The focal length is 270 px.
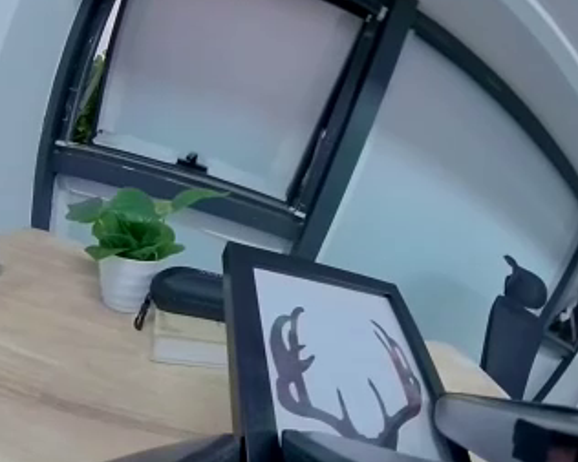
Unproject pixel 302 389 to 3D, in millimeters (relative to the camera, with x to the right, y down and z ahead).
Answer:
(8, 73, 114)

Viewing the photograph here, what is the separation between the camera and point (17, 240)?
0.43 meters

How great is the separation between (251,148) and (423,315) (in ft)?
3.46

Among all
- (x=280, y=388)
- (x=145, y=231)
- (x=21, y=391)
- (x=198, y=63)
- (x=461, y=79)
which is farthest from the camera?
(x=461, y=79)

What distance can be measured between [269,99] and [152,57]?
42.5 centimetres

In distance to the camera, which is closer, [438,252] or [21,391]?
[21,391]

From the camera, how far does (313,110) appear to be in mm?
999

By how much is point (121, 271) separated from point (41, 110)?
2.305ft

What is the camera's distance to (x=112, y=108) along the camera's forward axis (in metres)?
0.88

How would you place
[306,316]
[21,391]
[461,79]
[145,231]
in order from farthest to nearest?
[461,79] → [145,231] → [21,391] → [306,316]

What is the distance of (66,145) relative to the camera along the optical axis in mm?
716

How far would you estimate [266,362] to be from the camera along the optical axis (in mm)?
114

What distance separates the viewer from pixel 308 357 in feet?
0.41

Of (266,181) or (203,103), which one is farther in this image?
(266,181)

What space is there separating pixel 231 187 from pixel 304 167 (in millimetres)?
281

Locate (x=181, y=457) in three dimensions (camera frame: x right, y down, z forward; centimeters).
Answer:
(-3.2, 6.7, 6.0)

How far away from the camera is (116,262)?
327 mm

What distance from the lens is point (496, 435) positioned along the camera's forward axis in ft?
0.30

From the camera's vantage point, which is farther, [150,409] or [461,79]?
[461,79]

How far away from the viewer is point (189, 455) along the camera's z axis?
0.204ft

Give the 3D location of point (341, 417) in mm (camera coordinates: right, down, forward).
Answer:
(27, 87, 110)

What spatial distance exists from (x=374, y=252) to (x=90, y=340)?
3.342 ft

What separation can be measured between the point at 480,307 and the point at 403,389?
153.3 cm
